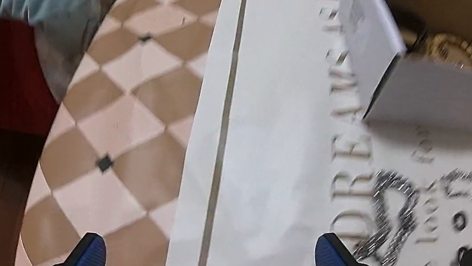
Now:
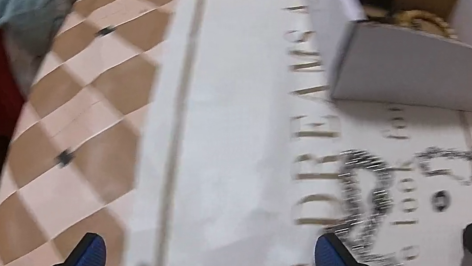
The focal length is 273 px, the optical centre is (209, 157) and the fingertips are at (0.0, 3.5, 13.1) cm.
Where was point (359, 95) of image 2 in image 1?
[391, 118]
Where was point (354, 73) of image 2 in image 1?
[389, 100]
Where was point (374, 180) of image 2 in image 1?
[401, 200]
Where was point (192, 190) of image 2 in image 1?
[234, 202]
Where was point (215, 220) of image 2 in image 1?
[255, 232]
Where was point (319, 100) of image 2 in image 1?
[354, 121]
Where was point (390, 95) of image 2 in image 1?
[419, 120]
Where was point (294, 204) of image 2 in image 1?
[330, 219]
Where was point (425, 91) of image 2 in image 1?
[451, 117]
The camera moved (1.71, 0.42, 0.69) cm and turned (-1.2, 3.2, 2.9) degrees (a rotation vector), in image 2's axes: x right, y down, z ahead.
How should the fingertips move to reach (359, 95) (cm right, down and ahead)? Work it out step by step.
Same point in image 1: (391, 118)
Lens distortion: large, but it has little effect on this depth
With the camera's turn undone = (391, 118) rotated by (1.2, -3.2, -2.9) degrees = (368, 105)
Disparity in y = 105 - 95 = 10 px
Pixels from centre = 105 - 157 = -52 px
Depth = (focal length * move down - pixels from centre * move ahead) / disparity = (273 * 0.42 - (-52) * 0.69) / 10 = (114.66 - (-35.88)) / 10 = 150.54 / 10 = 15.1 cm
Right of the camera ≈ 9.5 cm
Down from the camera ≈ -4.0 cm
From the fingertips = (right, down, depth) - fingertips = (9.5, -4.0, 15.1) - (0.0, 3.5, 13.1) = (9.5, -7.5, 2.0) cm
Is that point where the fingertips would close? no
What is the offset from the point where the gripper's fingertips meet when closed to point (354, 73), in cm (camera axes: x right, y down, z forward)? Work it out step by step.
Same point in image 1: (389, 100)
Lens distortion: too large to triangulate
Depth ≈ 13.7 cm
Right of the camera ≈ 8.4 cm
Down from the camera ≈ -4.9 cm
From the fingertips = (right, down, depth) - fingertips = (8.4, -4.9, 13.7) - (0.0, 3.5, 13.1) = (8.4, -8.4, 0.6) cm
Is that point where the fingertips would close? no
